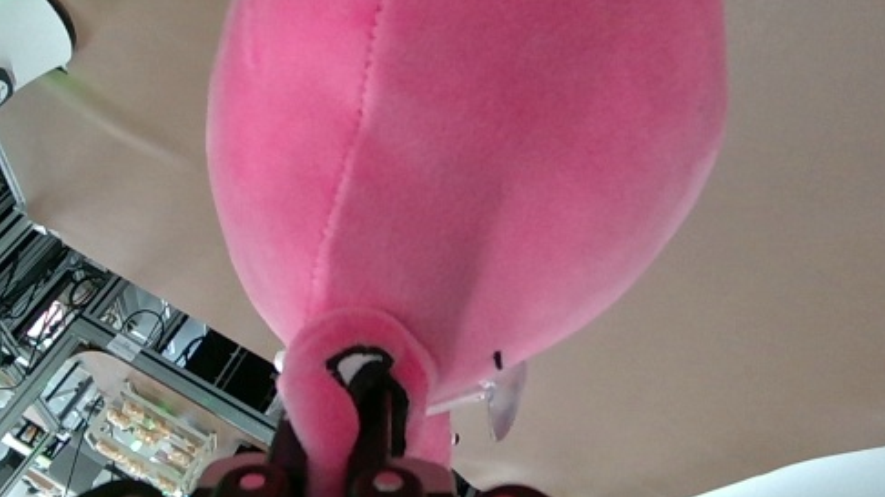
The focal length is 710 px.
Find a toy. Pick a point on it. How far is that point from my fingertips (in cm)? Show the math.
Where the fingertips would meet: at (337, 460), depth ≈ 16.4 cm
Toy: at (468, 59), depth ≈ 14.6 cm
Forward = object depth - fingertip depth = 14.6 - 16.4 = -1.8 cm
Right of the fingertips ≈ 2.8 cm
Down from the fingertips ≈ -9.0 cm
Straight-line distance = √(forward² + right² + down²) = √((-1.8)² + 2.8² + (-9.0)²) = 9.6 cm
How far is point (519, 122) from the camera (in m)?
0.147
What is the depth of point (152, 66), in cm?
78.8
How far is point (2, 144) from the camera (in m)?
1.203
